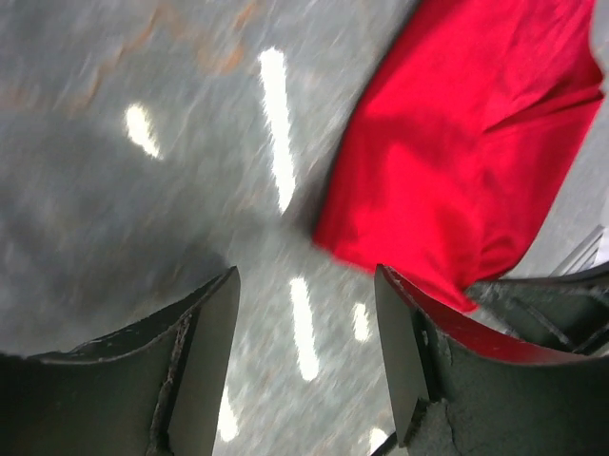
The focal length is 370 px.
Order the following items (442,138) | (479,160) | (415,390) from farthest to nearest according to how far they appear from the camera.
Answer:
(479,160), (442,138), (415,390)

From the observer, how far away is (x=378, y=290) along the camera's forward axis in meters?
0.14

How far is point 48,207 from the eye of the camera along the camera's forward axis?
0.341ft

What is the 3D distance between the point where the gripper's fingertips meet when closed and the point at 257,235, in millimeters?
27

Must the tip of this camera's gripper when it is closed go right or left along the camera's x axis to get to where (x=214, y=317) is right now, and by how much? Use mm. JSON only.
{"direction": "left", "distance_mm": 26}

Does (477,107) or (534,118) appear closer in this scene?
(477,107)

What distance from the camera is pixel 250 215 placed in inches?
5.90

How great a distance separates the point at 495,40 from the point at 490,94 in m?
0.03

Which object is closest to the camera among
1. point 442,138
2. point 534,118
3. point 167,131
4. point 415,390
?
point 415,390

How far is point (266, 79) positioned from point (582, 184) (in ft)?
1.59

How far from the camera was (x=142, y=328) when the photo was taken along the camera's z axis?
86 millimetres

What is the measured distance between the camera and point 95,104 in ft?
0.34

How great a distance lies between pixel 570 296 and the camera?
10.37 inches

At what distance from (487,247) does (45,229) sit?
27.3 centimetres

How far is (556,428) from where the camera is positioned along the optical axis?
0.146 feet

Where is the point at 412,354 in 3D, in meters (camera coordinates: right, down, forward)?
(0.025, 0.031, 0.092)

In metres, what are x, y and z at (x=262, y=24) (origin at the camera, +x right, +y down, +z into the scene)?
(-0.016, -0.071, 0.128)

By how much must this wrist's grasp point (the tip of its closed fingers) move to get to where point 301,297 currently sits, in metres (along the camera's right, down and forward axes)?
(-0.003, 0.015, 0.036)

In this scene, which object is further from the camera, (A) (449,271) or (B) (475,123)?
(A) (449,271)

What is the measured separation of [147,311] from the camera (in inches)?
5.26

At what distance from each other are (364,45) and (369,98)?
22mm

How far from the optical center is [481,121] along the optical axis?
0.776 feet

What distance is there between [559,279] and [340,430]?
0.651 feet

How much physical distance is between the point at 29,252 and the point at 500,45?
0.808 feet

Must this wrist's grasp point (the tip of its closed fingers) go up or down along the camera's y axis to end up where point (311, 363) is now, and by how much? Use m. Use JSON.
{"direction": "down", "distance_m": 0.056}

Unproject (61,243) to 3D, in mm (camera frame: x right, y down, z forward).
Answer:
(-73, 4, 109)

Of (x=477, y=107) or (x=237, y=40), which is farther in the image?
(x=477, y=107)
